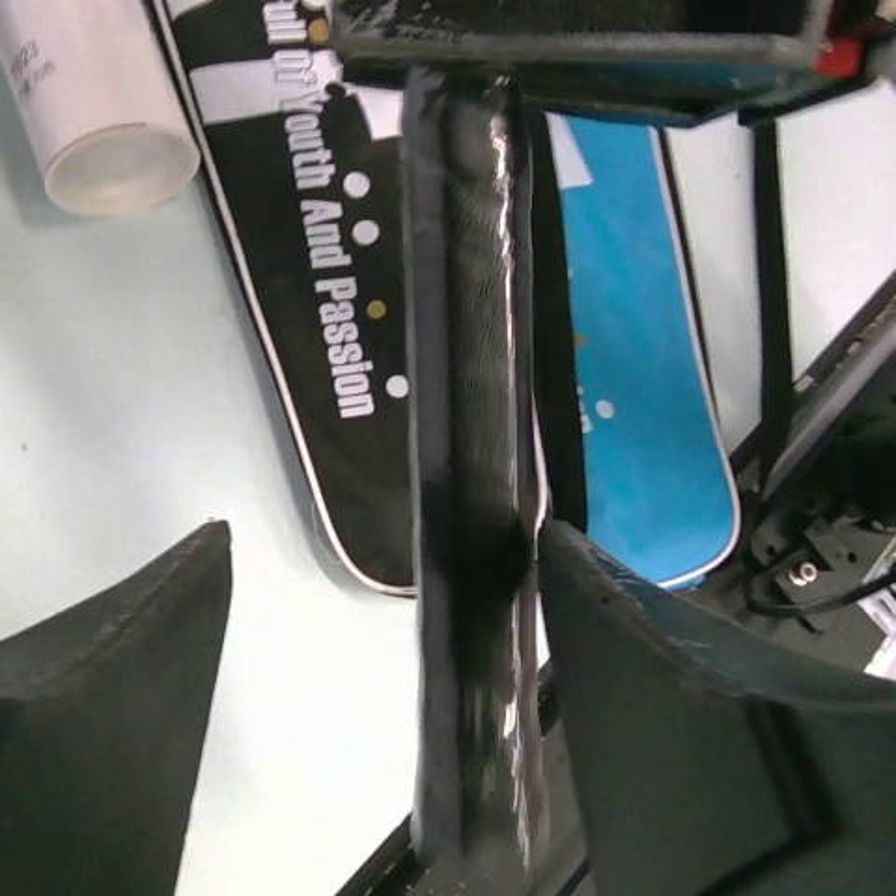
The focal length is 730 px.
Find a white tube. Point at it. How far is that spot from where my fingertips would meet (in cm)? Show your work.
Where the fingertips would meet: pixel (380, 533), depth ≈ 14.9 cm
White tube: pixel (83, 64), depth ≈ 28.7 cm
Ahead = object depth − fingertip depth = 28.7 − 14.9 = 13.8 cm
Right of the fingertips ≈ -12.0 cm
Down from the fingertips ≈ -17.0 cm
Total distance = √(ahead² + right² + down²) = √(13.8² + (-12.0)² + (-17.0)²) = 25.0 cm
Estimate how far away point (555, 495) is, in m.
0.354
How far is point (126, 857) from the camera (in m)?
0.088
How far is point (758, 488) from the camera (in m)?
0.410
